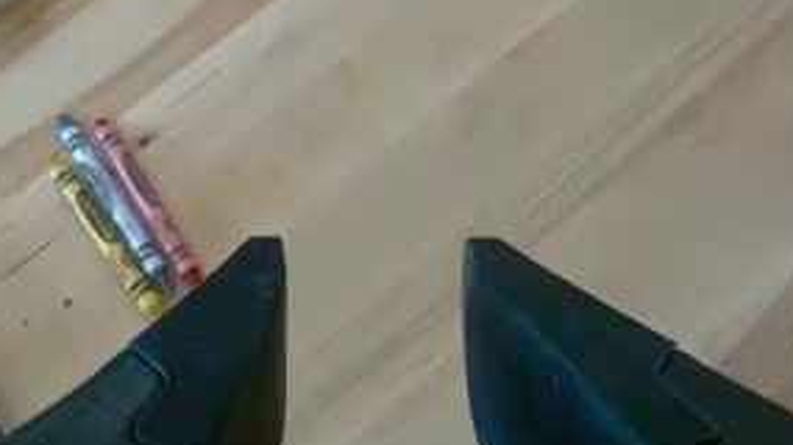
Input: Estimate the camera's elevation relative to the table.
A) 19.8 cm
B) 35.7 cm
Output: B
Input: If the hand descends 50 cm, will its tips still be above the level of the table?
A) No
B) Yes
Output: A
